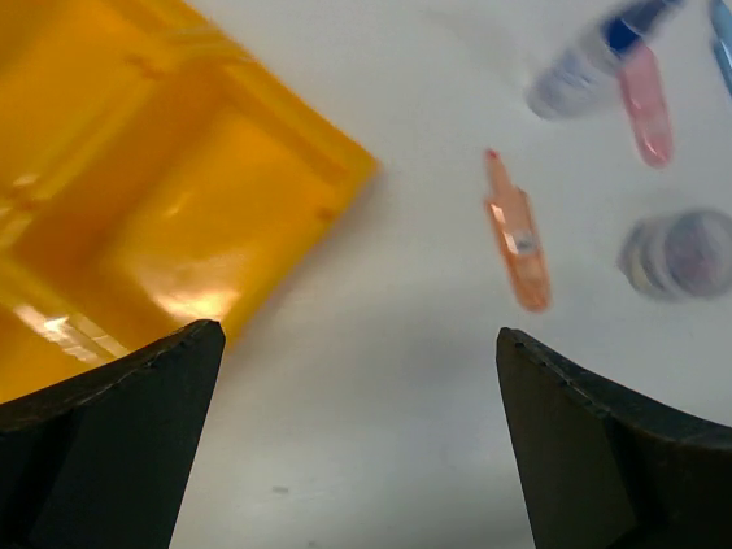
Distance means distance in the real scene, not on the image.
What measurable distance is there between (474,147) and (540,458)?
280mm

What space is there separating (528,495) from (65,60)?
362 mm

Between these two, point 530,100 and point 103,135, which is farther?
point 530,100

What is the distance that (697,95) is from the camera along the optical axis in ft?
1.24

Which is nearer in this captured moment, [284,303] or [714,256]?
[284,303]

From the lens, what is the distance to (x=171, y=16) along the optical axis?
0.29 metres

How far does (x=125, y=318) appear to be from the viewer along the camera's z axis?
286mm

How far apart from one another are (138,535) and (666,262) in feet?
1.21

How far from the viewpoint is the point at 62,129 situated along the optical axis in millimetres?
250

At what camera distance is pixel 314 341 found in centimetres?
33.4

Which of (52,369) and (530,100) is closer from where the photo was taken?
(52,369)

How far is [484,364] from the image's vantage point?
1.134 feet

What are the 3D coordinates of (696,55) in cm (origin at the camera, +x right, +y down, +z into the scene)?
(25.1, -16.7, 37.9)

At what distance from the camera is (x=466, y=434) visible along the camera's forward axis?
0.34 m

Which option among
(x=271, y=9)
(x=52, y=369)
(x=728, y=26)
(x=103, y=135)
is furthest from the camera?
(x=728, y=26)

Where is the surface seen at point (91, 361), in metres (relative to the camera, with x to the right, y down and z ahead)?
(-0.131, 0.042, 0.245)

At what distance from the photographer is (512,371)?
0.13 metres

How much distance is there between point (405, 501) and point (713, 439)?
29.6cm

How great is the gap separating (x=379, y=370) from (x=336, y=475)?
0.07 meters

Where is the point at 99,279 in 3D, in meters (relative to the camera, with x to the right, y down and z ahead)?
(-0.161, 0.003, 0.309)

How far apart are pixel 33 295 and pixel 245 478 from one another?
6.52 inches

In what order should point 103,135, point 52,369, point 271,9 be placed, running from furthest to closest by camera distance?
point 271,9, point 52,369, point 103,135

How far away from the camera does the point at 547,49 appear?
0.37 m
